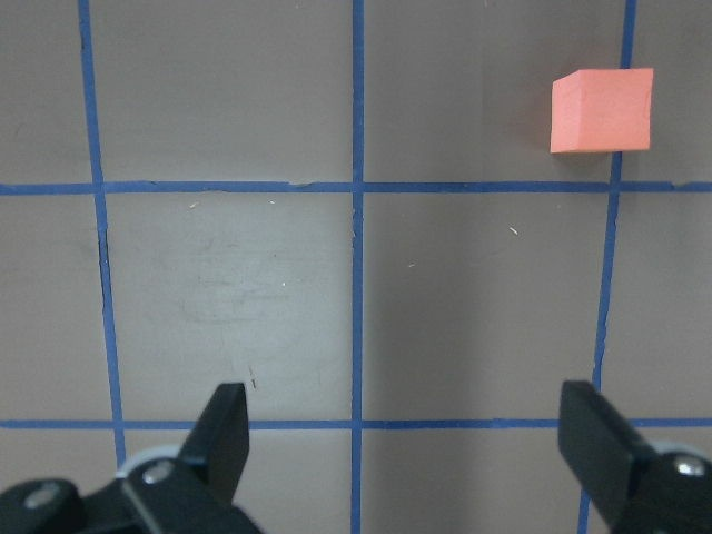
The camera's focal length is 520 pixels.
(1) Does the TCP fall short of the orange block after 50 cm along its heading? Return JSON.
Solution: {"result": false}
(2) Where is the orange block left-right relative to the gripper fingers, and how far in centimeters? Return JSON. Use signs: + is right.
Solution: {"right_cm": 17.1}
